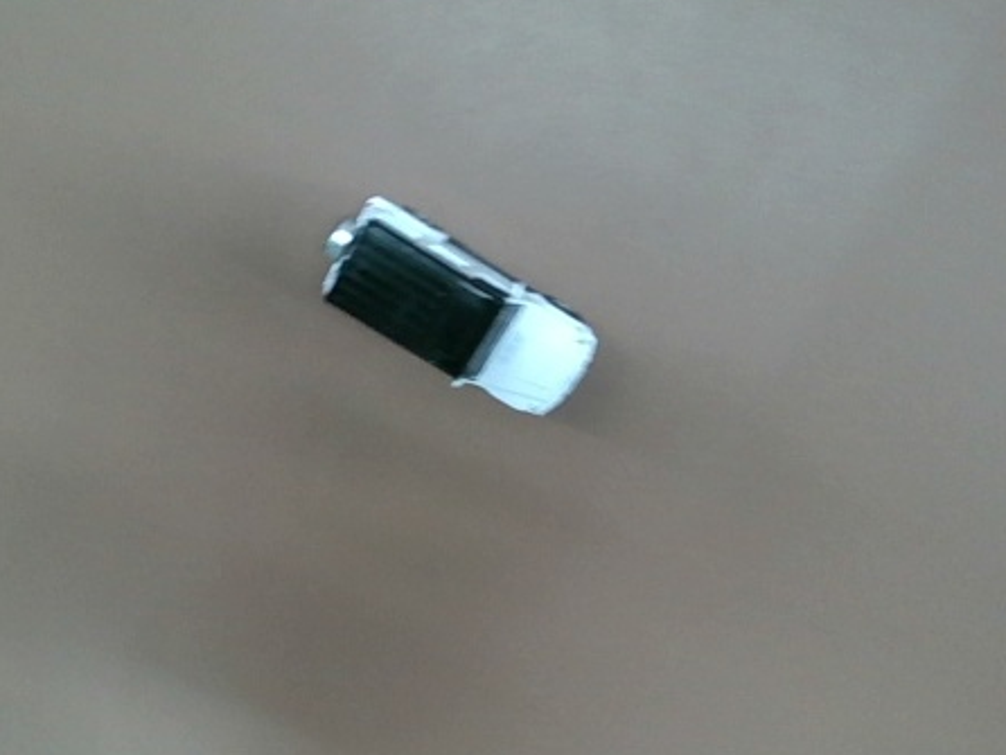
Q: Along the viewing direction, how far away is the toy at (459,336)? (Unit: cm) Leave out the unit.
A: 38.8
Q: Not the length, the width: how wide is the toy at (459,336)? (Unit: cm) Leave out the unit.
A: 5.1
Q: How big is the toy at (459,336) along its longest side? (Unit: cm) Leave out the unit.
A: 13.0
